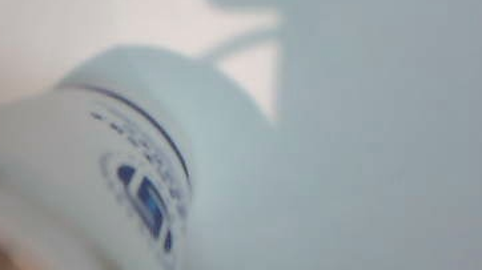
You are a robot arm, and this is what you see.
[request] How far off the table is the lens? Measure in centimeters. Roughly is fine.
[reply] 16 centimeters
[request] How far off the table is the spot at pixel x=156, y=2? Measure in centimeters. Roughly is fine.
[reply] 0 centimeters
